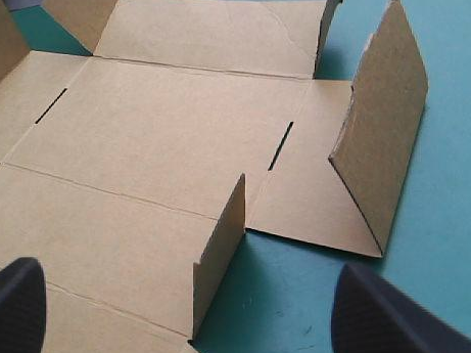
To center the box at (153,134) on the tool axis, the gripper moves 32 mm to the left and 75 mm down.
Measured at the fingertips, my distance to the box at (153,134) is 376 mm.
